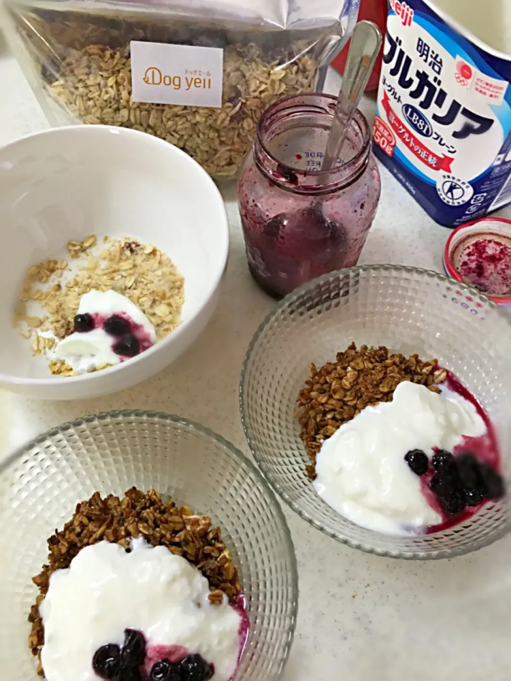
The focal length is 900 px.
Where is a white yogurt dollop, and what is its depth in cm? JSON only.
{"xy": [381, 462], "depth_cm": 46.4}
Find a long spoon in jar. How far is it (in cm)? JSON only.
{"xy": [352, 87], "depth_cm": 47.2}
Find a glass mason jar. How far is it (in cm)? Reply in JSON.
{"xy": [305, 194], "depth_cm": 48.2}
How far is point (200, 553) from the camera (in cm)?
45.0
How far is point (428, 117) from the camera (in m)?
0.54
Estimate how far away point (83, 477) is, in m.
0.48
